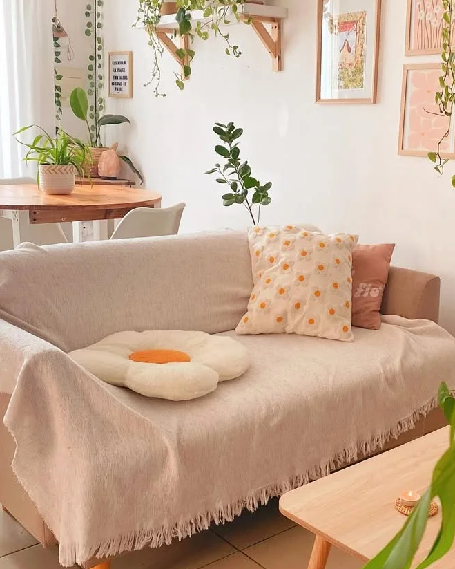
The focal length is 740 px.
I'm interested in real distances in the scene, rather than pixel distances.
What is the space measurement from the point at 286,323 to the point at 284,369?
38 cm

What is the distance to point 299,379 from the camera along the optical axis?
2216 mm

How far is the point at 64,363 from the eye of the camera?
182cm

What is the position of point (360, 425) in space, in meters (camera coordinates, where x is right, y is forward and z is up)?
(0.41, 2.28, -0.43)

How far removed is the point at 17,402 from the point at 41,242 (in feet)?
7.09

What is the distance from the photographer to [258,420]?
204 cm

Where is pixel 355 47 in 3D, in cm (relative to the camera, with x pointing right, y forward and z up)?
(54, 309, 100)

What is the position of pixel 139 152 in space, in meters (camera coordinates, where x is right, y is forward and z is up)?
(-0.53, 4.57, 0.80)

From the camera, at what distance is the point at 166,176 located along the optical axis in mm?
4378

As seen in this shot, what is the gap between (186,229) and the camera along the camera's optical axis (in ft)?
14.2

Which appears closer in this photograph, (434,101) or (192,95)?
(434,101)

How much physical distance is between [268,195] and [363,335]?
122cm

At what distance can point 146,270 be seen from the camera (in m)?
2.60

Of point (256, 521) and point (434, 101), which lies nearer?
point (256, 521)

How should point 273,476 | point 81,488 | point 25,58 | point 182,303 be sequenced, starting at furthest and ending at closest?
point 25,58 → point 182,303 → point 273,476 → point 81,488

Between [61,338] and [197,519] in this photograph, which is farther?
[61,338]

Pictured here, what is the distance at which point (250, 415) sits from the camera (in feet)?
6.66

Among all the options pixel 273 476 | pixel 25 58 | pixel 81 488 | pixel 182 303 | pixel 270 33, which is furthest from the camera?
pixel 25 58

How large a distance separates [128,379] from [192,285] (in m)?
0.67

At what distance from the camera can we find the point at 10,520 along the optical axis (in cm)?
233

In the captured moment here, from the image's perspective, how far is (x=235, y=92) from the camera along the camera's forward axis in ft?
12.3

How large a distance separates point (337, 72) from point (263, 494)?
191cm

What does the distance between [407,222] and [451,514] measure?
2605 millimetres
